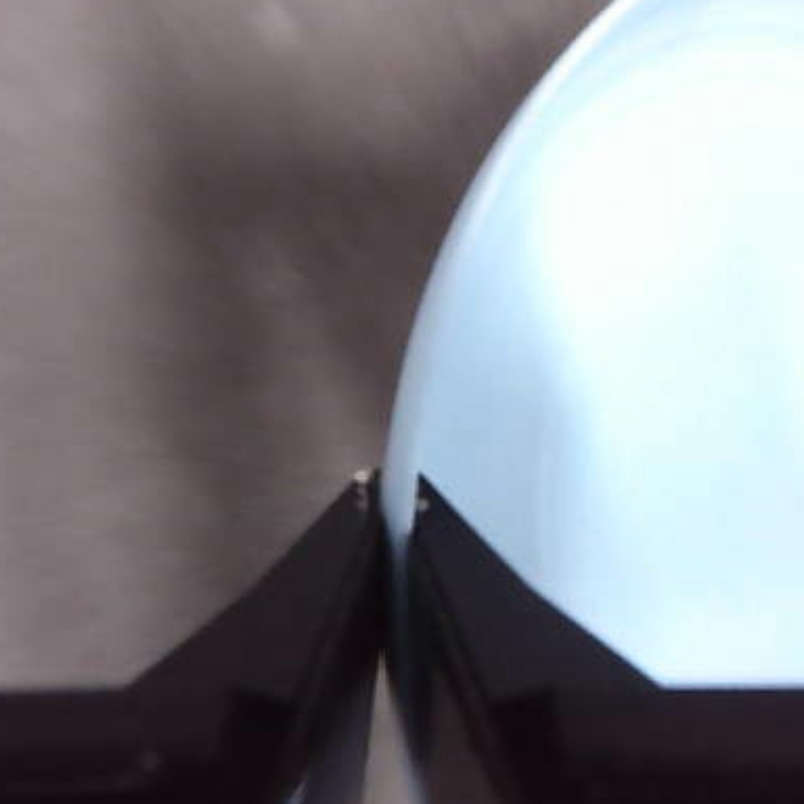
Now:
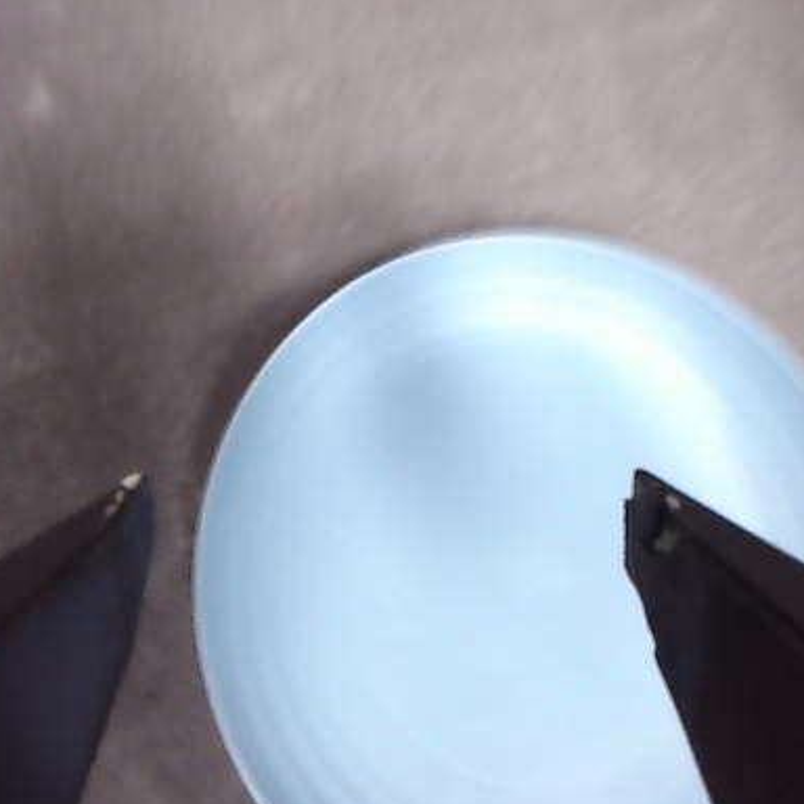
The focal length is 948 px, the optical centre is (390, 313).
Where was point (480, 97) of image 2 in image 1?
hidden
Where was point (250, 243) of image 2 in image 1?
hidden
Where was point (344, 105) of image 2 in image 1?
hidden
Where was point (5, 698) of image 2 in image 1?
on the gripper
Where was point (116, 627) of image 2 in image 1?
on the gripper
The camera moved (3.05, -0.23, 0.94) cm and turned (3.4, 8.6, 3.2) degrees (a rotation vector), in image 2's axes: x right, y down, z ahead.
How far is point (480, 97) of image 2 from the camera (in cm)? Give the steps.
In image 1: hidden, so can't triangulate
Depth by eye ≈ 34.5 cm
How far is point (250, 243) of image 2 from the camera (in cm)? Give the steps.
In image 1: hidden, so can't triangulate
Depth by eye ≈ 31.3 cm
